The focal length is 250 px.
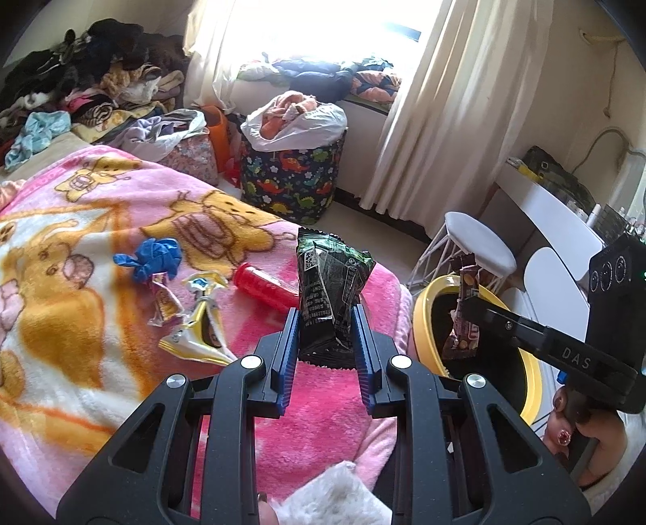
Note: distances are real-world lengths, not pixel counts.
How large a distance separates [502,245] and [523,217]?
2.049ft

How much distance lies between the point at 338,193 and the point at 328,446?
1.457 meters

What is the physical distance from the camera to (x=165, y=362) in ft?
0.583

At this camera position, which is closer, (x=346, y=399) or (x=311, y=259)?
(x=311, y=259)

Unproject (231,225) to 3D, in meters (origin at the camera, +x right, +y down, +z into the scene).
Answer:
(-0.128, -0.044, 0.333)

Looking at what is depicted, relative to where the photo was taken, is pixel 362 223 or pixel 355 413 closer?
pixel 355 413

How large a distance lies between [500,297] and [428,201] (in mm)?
712

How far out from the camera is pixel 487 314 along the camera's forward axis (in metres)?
0.140

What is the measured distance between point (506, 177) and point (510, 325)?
4.340 feet

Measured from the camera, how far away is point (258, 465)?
133mm

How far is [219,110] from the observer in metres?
1.277

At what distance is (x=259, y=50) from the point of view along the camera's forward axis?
1367mm

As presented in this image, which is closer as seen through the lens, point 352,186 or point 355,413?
point 355,413

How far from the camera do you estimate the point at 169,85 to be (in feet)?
3.580

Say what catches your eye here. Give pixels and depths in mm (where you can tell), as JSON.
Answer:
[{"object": "pink blanket", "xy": [101, 242]}, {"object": "black-green snack packet", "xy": [329, 284], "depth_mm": 120}]

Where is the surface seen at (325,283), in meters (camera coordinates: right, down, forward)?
(0.001, 0.013, 0.119)

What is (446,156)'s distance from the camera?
113.4 centimetres

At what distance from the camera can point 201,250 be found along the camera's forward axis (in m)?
0.297
